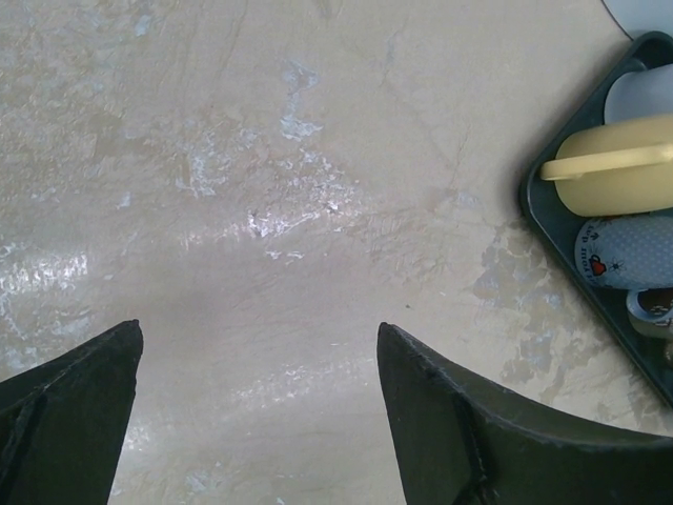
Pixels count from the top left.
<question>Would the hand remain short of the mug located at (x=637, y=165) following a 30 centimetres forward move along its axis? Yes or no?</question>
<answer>no</answer>
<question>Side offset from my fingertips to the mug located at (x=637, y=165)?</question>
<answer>Close to 27.4 centimetres to the right.</answer>
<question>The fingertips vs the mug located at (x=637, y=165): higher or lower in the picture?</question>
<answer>In the picture, the fingertips appear lower than the mug located at (x=637, y=165).</answer>
